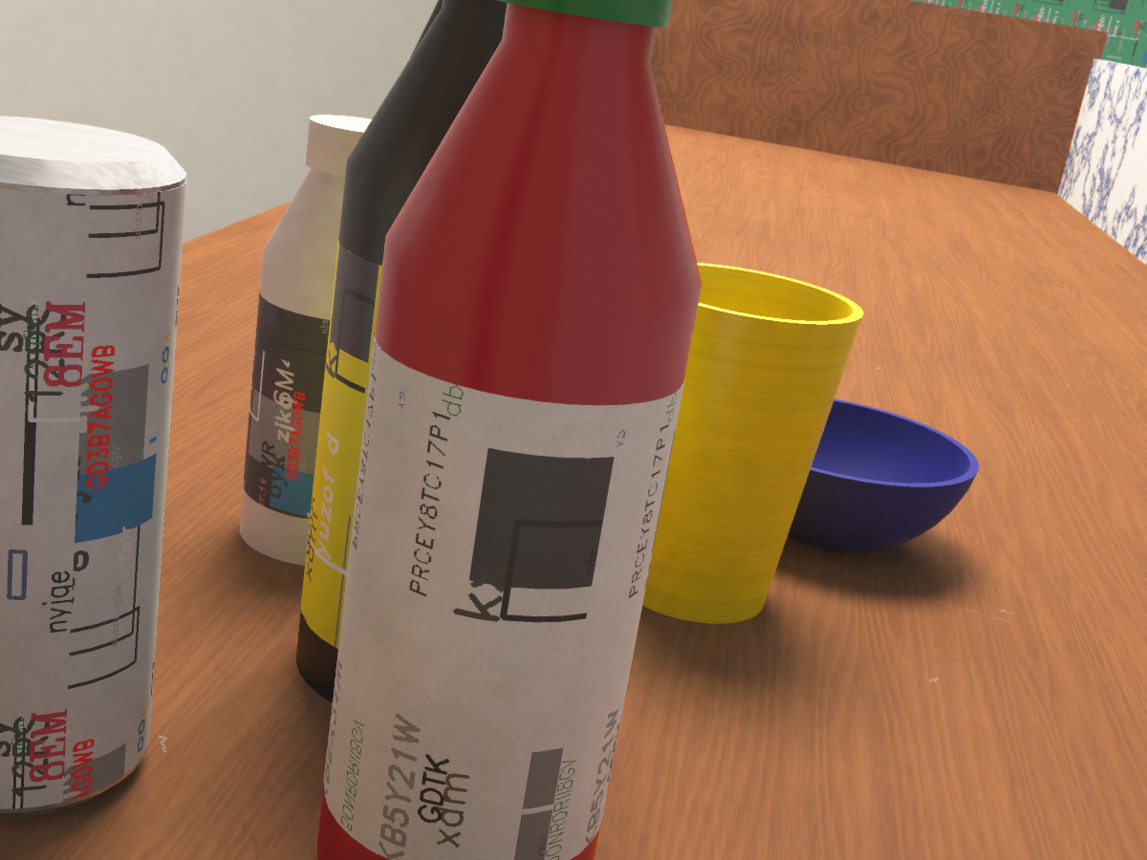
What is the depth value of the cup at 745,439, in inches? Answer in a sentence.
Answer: The depth is 15.5 inches.
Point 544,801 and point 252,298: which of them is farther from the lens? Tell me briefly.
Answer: Point 252,298.
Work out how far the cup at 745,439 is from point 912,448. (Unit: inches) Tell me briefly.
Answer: Roughly 6.1 inches.
